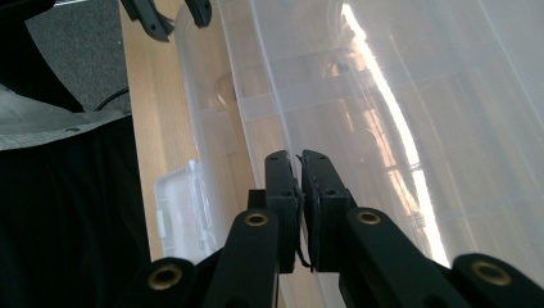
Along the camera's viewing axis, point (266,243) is 6.1 centimeters out.
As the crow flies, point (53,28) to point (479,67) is 138.1 centimeters.
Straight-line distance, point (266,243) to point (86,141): 35.7 centimeters.
